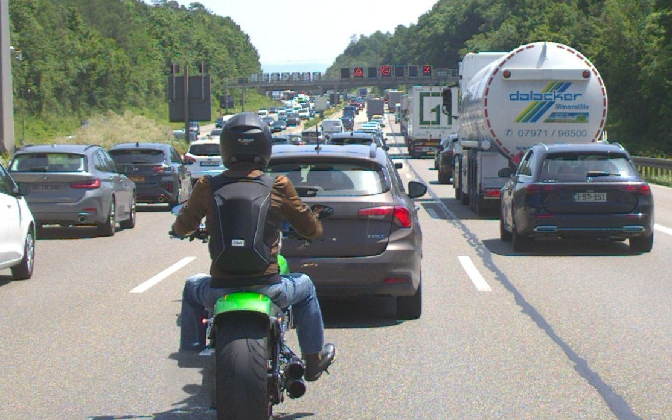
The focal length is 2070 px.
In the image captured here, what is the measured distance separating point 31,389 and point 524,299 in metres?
7.86

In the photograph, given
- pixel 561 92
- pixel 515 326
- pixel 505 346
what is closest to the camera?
pixel 505 346

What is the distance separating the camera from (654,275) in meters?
23.2

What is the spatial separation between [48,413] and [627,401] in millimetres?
3384

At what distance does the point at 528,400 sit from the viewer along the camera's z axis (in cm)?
1225

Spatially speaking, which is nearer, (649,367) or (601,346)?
(649,367)

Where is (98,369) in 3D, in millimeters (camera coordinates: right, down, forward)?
(-1594, 1063, 13997)

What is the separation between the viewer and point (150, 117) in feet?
224

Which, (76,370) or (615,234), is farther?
(615,234)

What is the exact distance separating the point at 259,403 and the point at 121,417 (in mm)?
1923

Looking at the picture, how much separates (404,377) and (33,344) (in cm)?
343

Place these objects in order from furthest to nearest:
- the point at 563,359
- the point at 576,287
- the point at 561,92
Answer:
the point at 561,92
the point at 576,287
the point at 563,359

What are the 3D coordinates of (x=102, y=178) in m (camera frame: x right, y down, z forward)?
(-3.55, -0.48, 31.66)

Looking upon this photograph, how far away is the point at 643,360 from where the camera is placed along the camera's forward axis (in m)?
14.5

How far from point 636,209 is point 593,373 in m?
13.2

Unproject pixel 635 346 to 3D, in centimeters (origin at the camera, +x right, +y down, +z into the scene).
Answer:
(224, 102, 1542)

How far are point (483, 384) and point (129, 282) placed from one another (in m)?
9.46

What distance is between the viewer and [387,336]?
1622cm

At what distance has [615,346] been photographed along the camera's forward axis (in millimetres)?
15412

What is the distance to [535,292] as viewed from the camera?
20.5 metres

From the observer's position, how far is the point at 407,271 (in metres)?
16.5

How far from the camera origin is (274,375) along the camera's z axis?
9851mm

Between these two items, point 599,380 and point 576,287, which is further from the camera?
point 576,287
